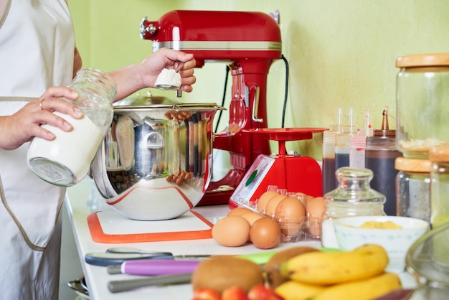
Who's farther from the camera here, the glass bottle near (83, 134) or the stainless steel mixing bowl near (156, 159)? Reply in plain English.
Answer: Given the glass bottle near (83, 134) and the stainless steel mixing bowl near (156, 159), the farther one from the lens is the stainless steel mixing bowl.
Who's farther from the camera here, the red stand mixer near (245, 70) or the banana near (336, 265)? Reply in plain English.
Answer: Given the red stand mixer near (245, 70) and the banana near (336, 265), the farther one from the lens is the red stand mixer.
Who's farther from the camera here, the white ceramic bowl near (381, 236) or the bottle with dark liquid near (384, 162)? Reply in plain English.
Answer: Given the white ceramic bowl near (381, 236) and the bottle with dark liquid near (384, 162), the farther one from the lens is the bottle with dark liquid.
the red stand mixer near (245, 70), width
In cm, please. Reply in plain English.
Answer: From the image, the width of the red stand mixer near (245, 70) is estimated at 29.1 centimetres.
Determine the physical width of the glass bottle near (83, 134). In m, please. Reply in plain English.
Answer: The glass bottle near (83, 134) is approximately 0.093 metres in width.
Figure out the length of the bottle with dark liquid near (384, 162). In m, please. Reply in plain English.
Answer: The length of the bottle with dark liquid near (384, 162) is about 0.175 metres.
